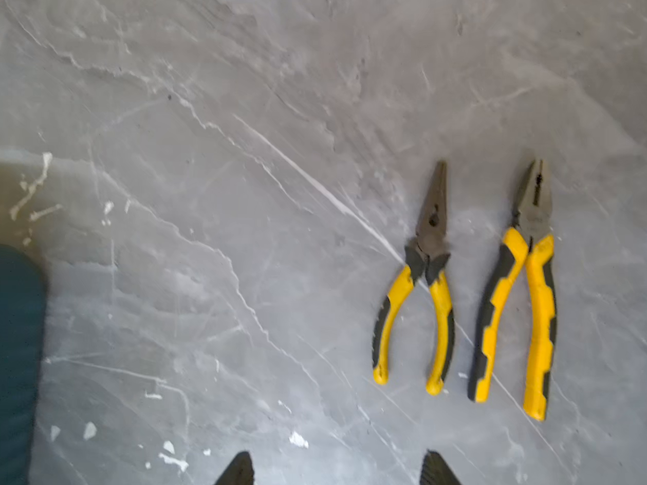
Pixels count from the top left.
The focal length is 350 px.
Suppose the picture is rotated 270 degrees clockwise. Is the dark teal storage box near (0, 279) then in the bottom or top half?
Bottom
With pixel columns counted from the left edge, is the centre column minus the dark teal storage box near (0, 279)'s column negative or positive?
Positive
